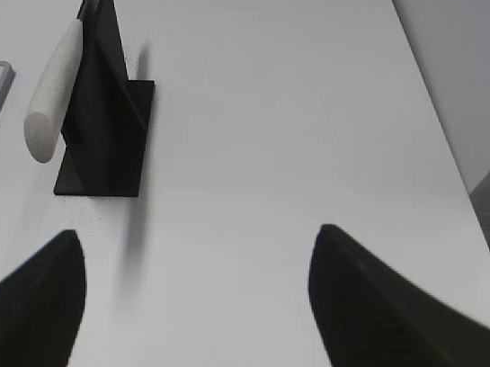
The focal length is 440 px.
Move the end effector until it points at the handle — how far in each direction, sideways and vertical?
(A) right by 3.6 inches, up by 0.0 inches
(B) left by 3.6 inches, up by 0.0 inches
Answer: B
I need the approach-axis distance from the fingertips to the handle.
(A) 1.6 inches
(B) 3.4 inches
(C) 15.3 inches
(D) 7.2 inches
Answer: D
